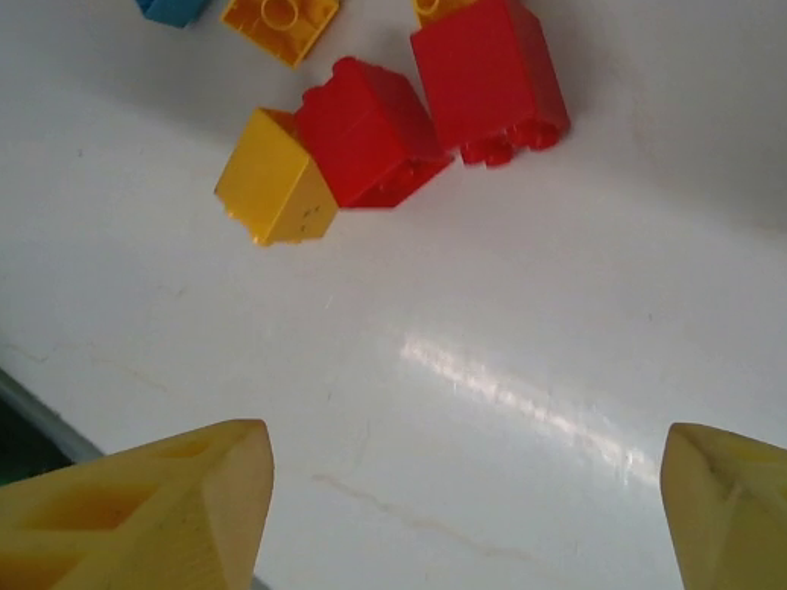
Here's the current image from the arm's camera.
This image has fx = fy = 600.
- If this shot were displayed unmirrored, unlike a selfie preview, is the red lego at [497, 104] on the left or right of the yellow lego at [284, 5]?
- right
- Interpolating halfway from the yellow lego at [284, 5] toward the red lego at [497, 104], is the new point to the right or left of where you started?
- right
